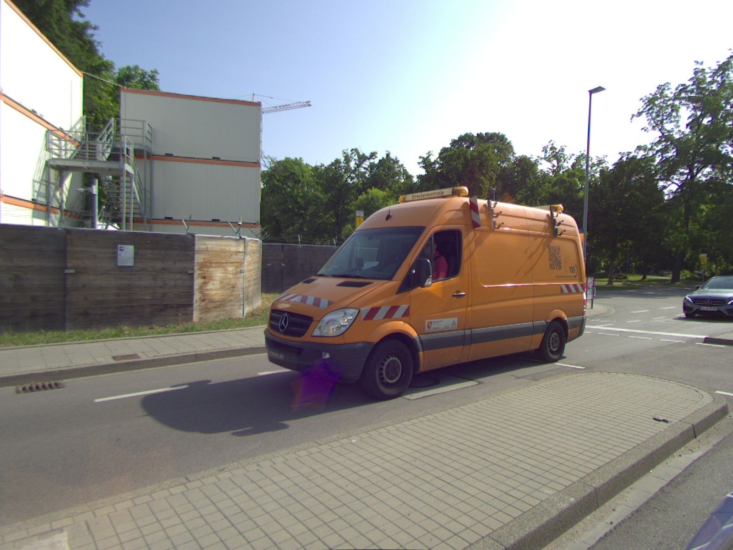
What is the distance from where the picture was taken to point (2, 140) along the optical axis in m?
13.3

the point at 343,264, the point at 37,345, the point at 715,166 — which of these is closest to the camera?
the point at 343,264

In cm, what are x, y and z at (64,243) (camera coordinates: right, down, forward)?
(-600, -61, 920)

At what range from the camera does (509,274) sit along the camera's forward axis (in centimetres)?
678

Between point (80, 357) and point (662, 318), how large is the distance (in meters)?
15.9

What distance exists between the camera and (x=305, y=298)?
19.6ft

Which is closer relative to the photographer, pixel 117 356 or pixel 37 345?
pixel 117 356

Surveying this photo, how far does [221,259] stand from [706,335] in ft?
38.4

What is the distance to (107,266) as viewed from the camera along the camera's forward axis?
9703 millimetres

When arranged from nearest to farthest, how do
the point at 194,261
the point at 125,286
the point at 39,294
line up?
1. the point at 39,294
2. the point at 125,286
3. the point at 194,261

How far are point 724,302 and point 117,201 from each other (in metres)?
22.5

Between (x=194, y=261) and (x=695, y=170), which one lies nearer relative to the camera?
(x=194, y=261)

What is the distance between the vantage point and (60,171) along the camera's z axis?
17.1 metres

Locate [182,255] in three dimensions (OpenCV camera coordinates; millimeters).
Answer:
(-4240, -443, 10602)

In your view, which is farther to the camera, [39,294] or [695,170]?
[695,170]

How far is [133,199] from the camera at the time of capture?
813 inches

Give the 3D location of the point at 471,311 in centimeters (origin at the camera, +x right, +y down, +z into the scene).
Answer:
(145, 49, 624)

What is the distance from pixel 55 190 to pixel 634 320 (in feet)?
66.8

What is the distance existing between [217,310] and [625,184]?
38.8 metres

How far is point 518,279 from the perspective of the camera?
22.8ft

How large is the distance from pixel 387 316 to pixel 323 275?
5.05 ft

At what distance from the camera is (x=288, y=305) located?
593cm

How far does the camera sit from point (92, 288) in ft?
31.3
